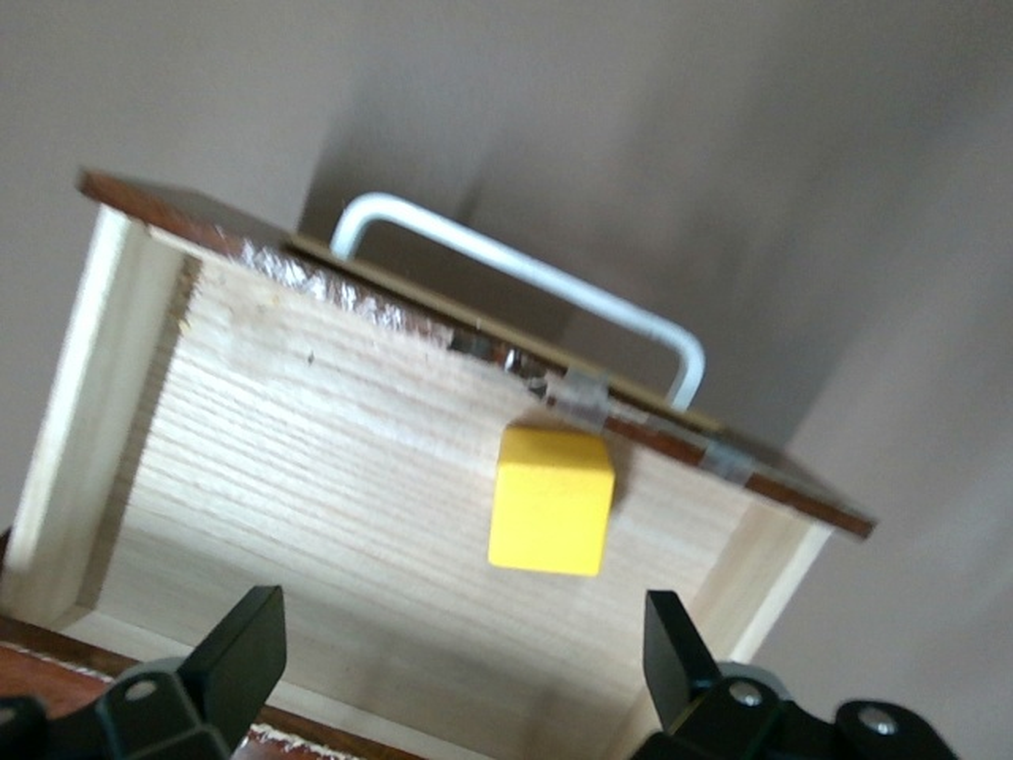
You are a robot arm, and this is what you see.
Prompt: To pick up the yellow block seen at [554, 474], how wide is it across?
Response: 0.049 m

